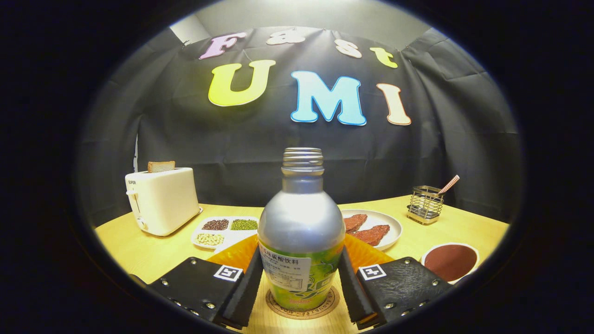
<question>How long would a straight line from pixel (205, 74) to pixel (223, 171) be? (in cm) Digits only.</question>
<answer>57.6</answer>
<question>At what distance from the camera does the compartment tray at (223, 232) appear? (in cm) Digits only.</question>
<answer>26.5</answer>
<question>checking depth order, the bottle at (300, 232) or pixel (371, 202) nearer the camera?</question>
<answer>bottle at (300, 232)</answer>
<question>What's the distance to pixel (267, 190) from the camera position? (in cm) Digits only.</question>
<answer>54.6</answer>
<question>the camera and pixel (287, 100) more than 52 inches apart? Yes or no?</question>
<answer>No.</answer>
